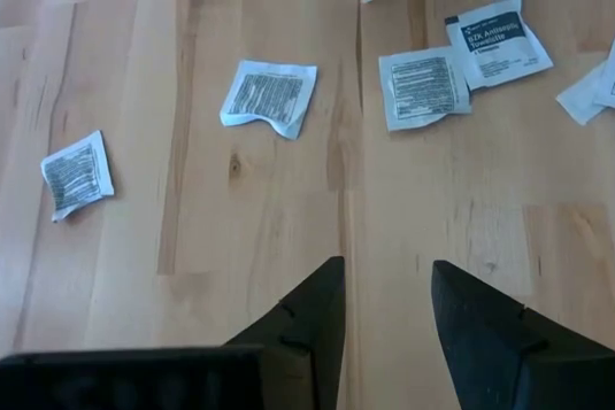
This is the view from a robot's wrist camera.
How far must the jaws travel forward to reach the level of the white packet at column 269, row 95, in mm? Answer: 158
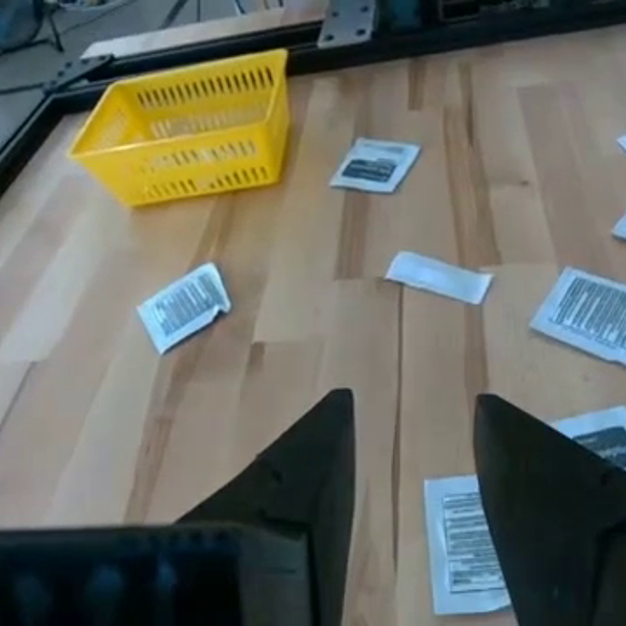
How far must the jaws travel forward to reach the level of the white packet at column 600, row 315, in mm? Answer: 175
